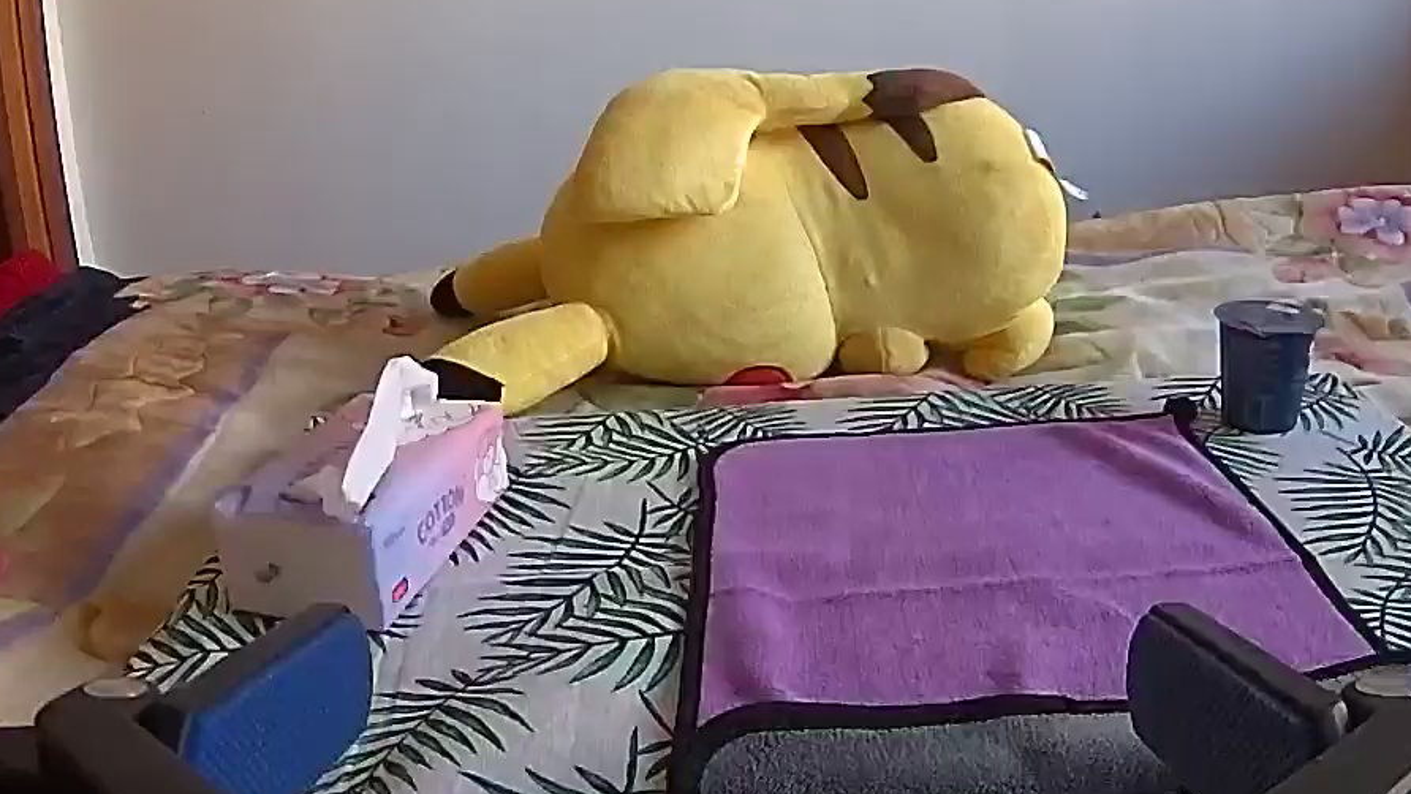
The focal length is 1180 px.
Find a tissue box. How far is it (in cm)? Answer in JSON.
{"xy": [374, 511], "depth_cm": 47.3}
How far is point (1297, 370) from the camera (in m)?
0.631
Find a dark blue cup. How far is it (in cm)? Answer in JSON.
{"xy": [1264, 361], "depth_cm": 63.0}
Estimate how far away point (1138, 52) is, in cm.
177.5
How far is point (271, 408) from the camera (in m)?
0.765
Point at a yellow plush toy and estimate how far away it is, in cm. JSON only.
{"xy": [793, 233], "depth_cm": 80.7}
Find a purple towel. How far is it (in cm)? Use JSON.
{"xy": [986, 567], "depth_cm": 50.7}
